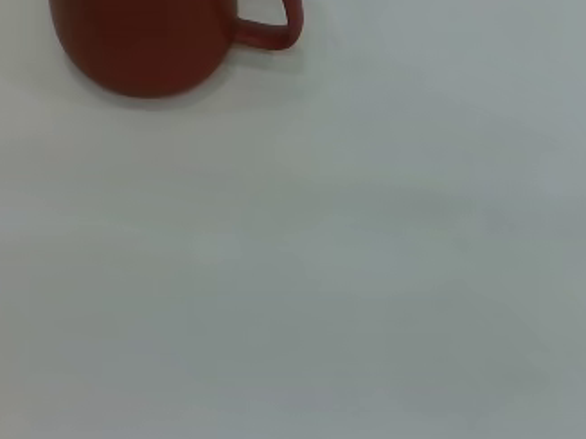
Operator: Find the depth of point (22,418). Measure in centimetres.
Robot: 48.7
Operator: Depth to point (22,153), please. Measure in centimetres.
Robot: 55.5
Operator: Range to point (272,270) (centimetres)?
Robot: 52.4
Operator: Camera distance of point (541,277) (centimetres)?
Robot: 52.4
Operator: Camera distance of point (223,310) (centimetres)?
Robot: 51.4
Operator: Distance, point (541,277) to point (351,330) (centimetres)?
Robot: 9.7
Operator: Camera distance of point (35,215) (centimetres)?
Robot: 53.8
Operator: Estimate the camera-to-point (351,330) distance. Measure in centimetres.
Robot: 50.9
